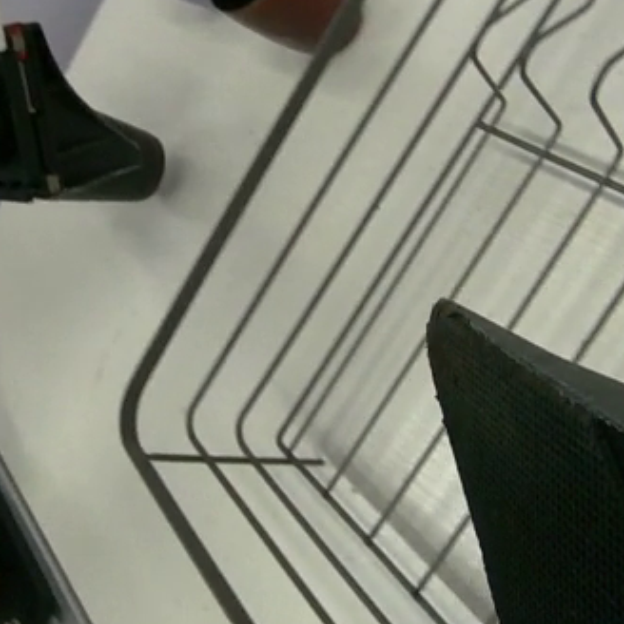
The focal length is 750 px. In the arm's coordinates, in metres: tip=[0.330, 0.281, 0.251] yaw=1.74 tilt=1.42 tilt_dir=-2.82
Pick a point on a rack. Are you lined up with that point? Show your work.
Rack: pixel (569, 158)
Going straight down, the gripper lands at: (615, 447)
Error right in the picture ≈ 0.011 m, after correcting for the viewing angle (in raw pixels, the point is left of the landing spot)
Error up in the picture ≈ 0.129 m
Picture right, in the arm's axes = (cos(yaw), sin(yaw)) = (cos(1.74), sin(1.74)) = (-0.168, 0.986)
Picture up, in the arm's axes = (-sin(yaw), cos(yaw)) = (-0.986, -0.168)
Move = error right × picture right + error up × picture up = 0.011 × (-0.168, 0.986) + 0.129 × (-0.986, -0.168) = (-0.129, -0.011) m
New position = tip + move = (0.330, 0.281) + (-0.129, -0.011) = (0.201, 0.270) m
Distance to move = √((-0.129)² + (-0.011)²) = 0.129 m
Lined up (within 0.02 m)? 0.129 ≥ 0.02, so no
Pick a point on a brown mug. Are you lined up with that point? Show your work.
Brown mug: pixel (295, 4)
Going straight down, the gripper lands at: (615, 447)
Error right in the picture ≈ -0.092 m
Error up in the picture ≈ 0.246 m
Picture right, in the arm's axes = (cos(yaw), sin(yaw)) = (cos(1.74), sin(1.74)) = (-0.168, 0.986)
Picture up, in the arm's axes = (-sin(yaw), cos(yaw)) = (-0.986, -0.168)
Move = error right × picture right + error up × picture up = -0.092 × (-0.168, 0.986) + 0.246 × (-0.986, -0.168) = (-0.227, -0.132) m
New position = tip + move = (0.330, 0.281) + (-0.227, -0.132) = (0.103, 0.149) m
Distance to move = √((-0.227)² + (-0.132)²) = 0.263 m
Lined up (within 0.02 m)? 0.263 ≥ 0.02, so no
